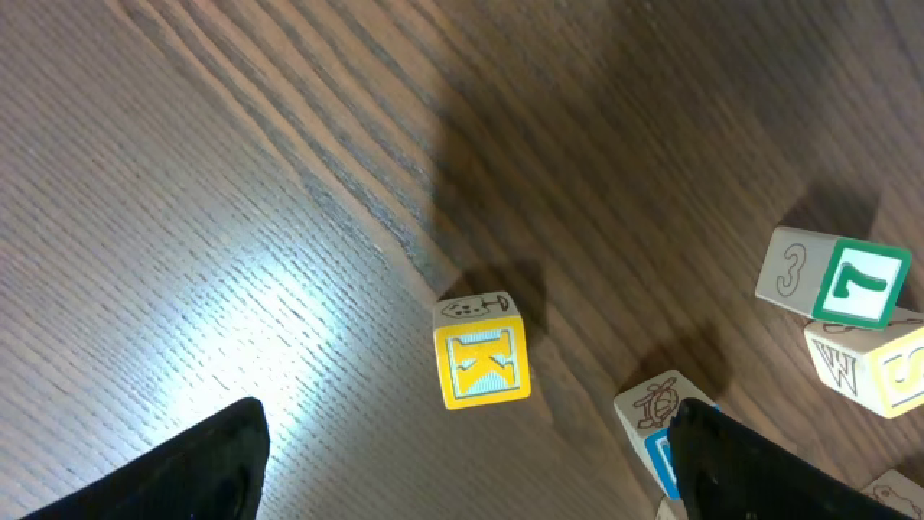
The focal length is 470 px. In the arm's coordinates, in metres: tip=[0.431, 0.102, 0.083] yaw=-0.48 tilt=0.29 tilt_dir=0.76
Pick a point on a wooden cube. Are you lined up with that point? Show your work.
Wooden cube: at (480, 337)
Where the gripper would land: (445, 331)
Offset right in the picture ~ 0.011 m
Offset up in the picture ~ -0.002 m
Picture right, in the arm's axes = (cos(yaw), sin(yaw)) = (cos(-0.48), sin(-0.48)) = (0.887, -0.462)
Picture up, in the arm's axes = (-sin(yaw), cos(yaw)) = (0.462, 0.887)
Move = offset right * picture right + offset up * picture up = 0.011 * (0.887, -0.462) + (-0.002) * (0.462, 0.887) = (0.009, -0.007) m
Target = tip + move = (0.431, 0.102) + (0.009, -0.007) = (0.440, 0.095) m
Distance to move = sqrt(0.009**2 + (-0.007)**2) = 0.011 m
Lined up (within 0.02 m)? 0.011 < 0.02, so yes
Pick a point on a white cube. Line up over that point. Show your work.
White cube: at (646, 405)
Where the gripper would land: (445, 331)
Offset right in the picture ~ 0.079 m
Offset up in the picture ~ -0.038 m
Picture right, in the arm's axes = (cos(yaw), sin(yaw)) = (cos(-0.48), sin(-0.48)) = (0.887, -0.462)
Picture up, in the arm's axes = (-sin(yaw), cos(yaw)) = (0.462, 0.887)
Move = offset right * picture right + offset up * picture up = 0.079 * (0.887, -0.462) + (-0.038) * (0.462, 0.887) = (0.053, -0.070) m
Target = tip + move = (0.431, 0.102) + (0.053, -0.070) = (0.484, 0.032) m
Distance to move = sqrt(0.053**2 + (-0.070)**2) = 0.088 m
Lined up to begin with (within 0.02 m)? 0.088 >= 0.02, so no
